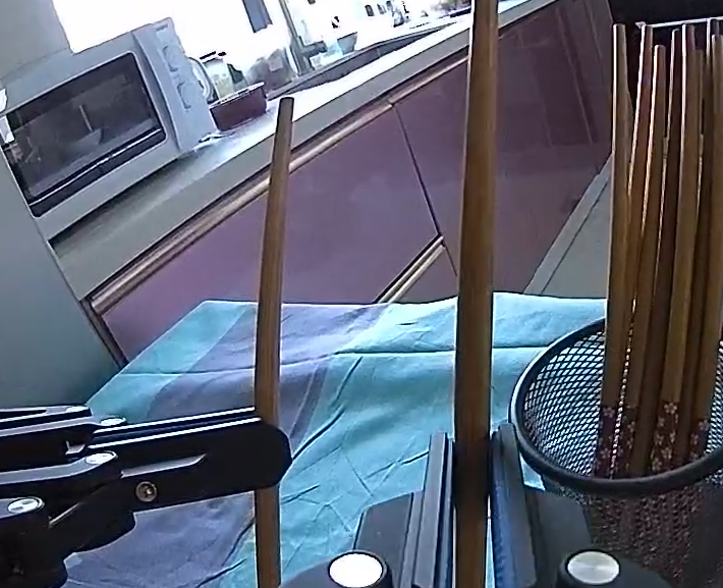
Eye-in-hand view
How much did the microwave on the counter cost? The photo can't show what the microwave cost, so I can't tell.
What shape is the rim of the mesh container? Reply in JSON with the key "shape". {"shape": "round"}
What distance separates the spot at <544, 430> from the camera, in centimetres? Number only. 21.0
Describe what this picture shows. Black robotic grippers are by two upright wooden chopsticks over a blue and teal striped cloth, with more chopsticks in a mesh holder on the right and a kitchen counter with a microwave behind.
